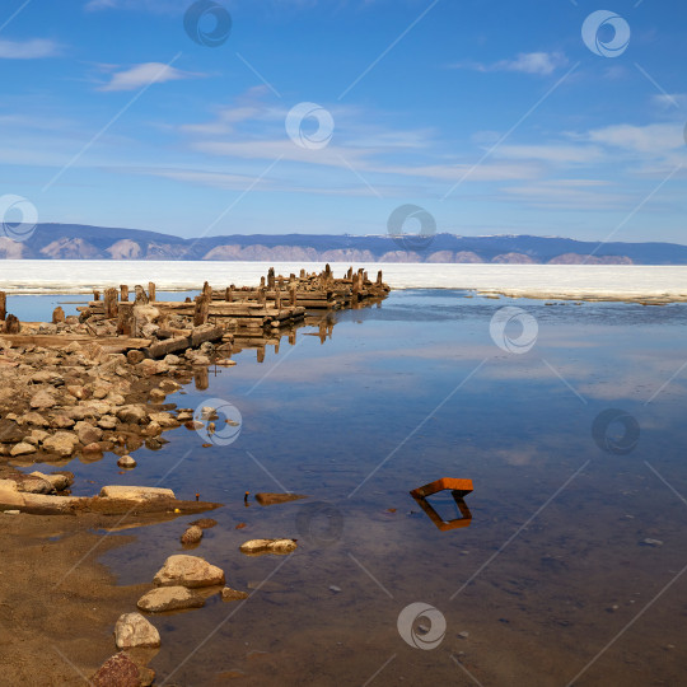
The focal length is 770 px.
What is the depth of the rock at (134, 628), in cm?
600.0
